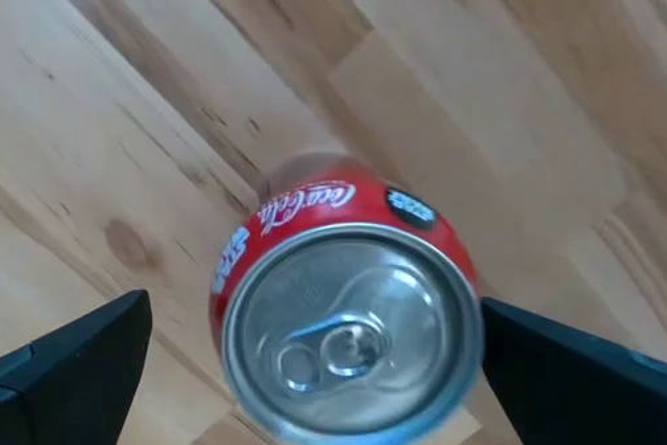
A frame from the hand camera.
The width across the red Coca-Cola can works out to 0.062 m.
